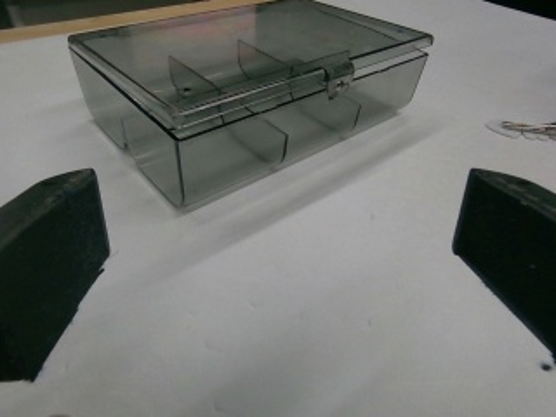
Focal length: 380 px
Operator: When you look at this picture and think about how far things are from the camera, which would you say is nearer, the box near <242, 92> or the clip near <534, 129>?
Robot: the box
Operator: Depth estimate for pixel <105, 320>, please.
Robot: 13.5 centimeters
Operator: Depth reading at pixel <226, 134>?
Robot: 16.9 centimeters
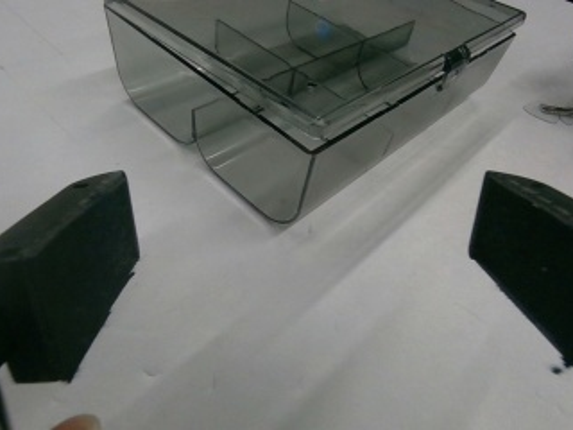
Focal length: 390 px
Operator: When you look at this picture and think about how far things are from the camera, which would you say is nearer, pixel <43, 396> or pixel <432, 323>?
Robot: pixel <43, 396>
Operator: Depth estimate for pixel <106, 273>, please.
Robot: 8.0 centimeters
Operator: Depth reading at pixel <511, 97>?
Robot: 26.7 centimeters
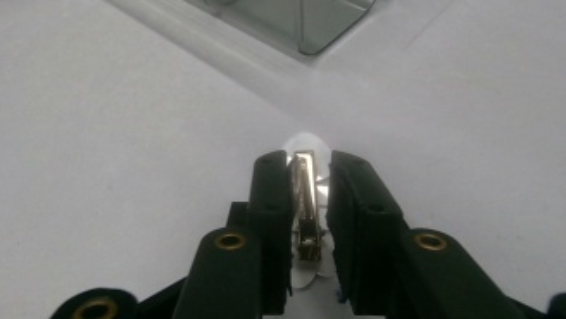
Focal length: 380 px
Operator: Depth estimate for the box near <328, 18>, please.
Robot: 15.5 centimeters
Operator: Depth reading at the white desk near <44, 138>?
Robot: 15.1 centimeters
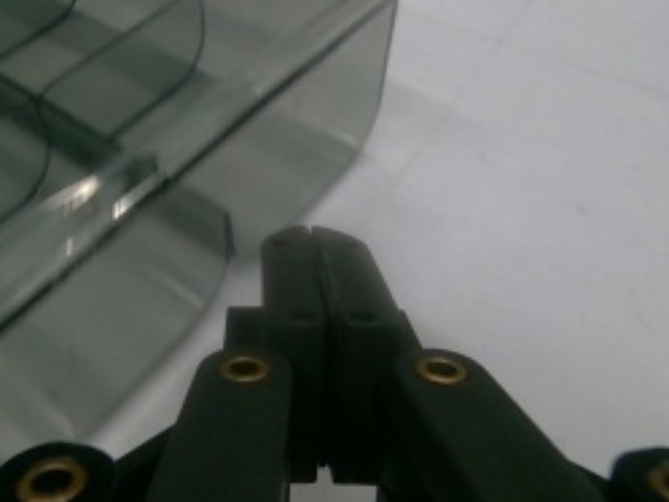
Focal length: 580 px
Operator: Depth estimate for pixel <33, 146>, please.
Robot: 15.6 centimeters
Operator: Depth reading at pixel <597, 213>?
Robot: 15.7 centimeters
